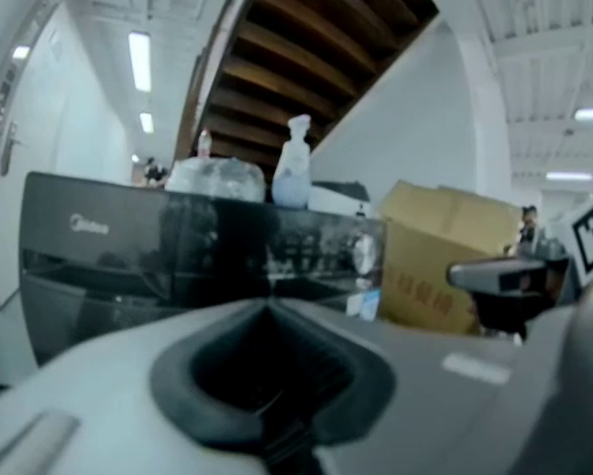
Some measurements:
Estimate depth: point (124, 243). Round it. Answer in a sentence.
The depth of point (124, 243) is 17 centimetres.
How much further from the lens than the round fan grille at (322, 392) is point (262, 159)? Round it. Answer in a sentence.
I can't spot any round fan grille.
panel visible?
Yep
